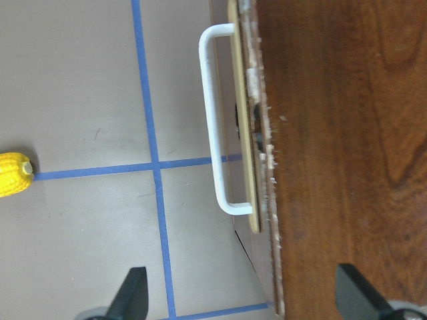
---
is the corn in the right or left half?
Left
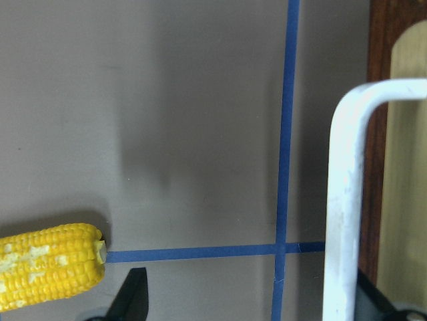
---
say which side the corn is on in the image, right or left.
Left
